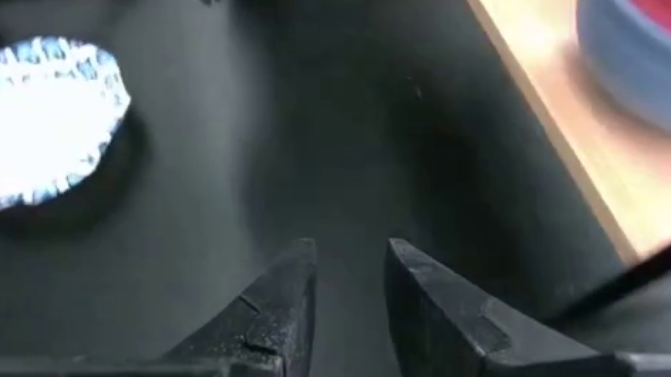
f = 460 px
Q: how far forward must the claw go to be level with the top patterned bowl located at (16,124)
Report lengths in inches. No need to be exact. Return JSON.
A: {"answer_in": 13}
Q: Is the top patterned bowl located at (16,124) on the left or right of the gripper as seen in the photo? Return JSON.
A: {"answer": "left"}
